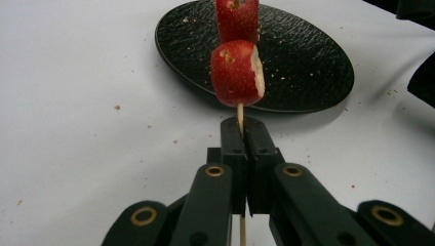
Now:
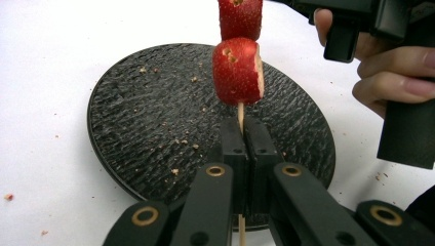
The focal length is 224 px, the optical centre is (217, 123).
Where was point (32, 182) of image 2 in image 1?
[127, 99]
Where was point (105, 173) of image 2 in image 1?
[176, 92]
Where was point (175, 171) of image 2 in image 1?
hidden
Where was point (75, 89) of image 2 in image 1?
[133, 40]
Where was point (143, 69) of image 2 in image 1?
[185, 19]
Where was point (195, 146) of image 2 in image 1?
hidden
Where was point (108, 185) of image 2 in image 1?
[181, 99]
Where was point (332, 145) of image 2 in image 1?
[350, 65]
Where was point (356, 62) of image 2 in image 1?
[362, 11]
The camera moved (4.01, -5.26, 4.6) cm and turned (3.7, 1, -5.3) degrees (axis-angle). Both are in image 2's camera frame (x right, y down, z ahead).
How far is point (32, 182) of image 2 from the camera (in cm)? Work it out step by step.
Match in image 1: (127, 99)
Lens distortion: small
With the camera's turn undone = (127, 99) rotated by (-3.7, -1, 5.3) degrees = (125, 105)
Disparity in x = 125 - 32 = 93 px
Pixels from centre = 125 - 217 = -92 px
Depth = (focal length * move right - pixels from centre * move ahead) / disparity = (224 * 4.01 - (-92) * 4.6) / 93 = (898.24 - (-423.2)) / 93 = 1321.44 / 93 = 14.2 cm
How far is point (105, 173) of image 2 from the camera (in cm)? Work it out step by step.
Match in image 1: (176, 92)
Lens distortion: small
With the camera's turn undone = (176, 92) rotated by (-3.7, -1, 5.3) degrees = (175, 103)
Disparity in x = 175 - 105 = 70 px
Pixels from centre = 175 - 217 = -42 px
Depth = (focal length * move right - pixels from centre * move ahead) / disparity = (224 * 4.01 - (-42) * 4.6) / 70 = (898.24 - (-193.2)) / 70 = 1091.44 / 70 = 15.6 cm
